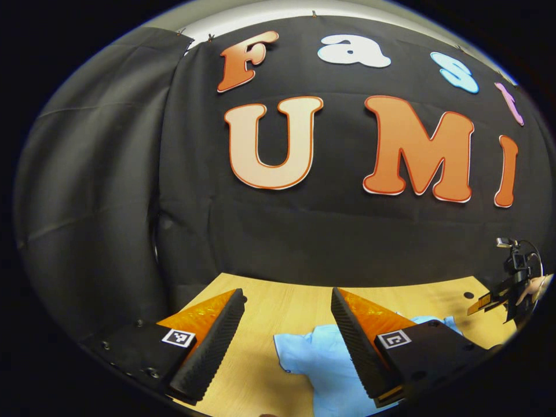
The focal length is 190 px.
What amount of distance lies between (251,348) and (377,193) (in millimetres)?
571

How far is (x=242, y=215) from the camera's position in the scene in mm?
609

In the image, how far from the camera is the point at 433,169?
0.363 meters

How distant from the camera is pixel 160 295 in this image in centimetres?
51.6

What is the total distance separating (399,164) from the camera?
403 millimetres

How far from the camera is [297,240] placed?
57.1cm

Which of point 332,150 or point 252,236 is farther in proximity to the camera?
point 252,236

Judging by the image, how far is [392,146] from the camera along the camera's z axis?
39.7 centimetres

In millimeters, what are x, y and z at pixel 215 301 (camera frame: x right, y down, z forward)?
(-49, 79, 119)

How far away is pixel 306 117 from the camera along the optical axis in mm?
467

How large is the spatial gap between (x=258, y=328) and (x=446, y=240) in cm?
64.0

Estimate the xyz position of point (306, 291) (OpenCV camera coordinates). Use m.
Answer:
(0.095, 0.329, 0.587)

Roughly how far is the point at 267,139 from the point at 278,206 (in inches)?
9.34

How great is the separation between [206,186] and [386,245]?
2.099 feet

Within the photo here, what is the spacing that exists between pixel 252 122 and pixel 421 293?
0.907 meters

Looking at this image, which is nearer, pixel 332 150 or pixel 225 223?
pixel 332 150

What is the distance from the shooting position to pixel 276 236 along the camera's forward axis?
1.930 ft

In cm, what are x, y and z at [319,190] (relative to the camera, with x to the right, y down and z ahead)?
(11.7, -5.9, 50.9)

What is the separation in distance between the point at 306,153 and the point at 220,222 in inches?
15.63

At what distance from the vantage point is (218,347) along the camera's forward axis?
0.244 ft
